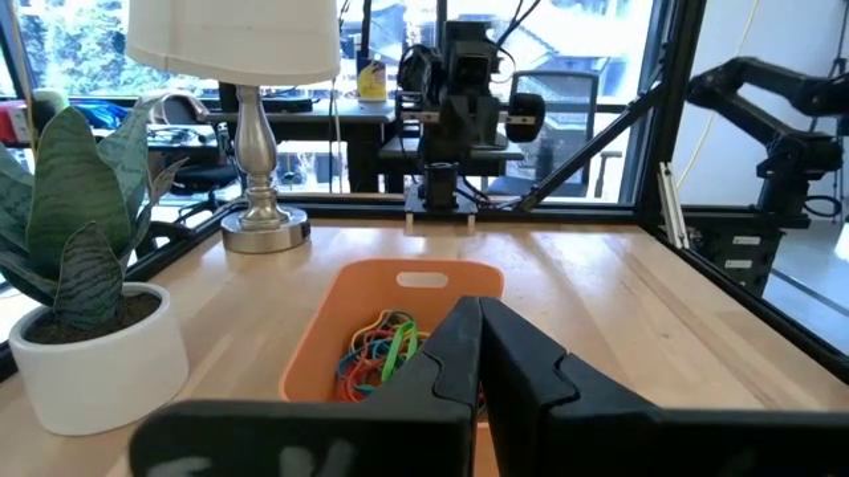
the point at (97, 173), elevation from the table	7.2 inches.
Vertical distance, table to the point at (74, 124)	8.4 inches.
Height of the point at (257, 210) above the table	1.9 inches.
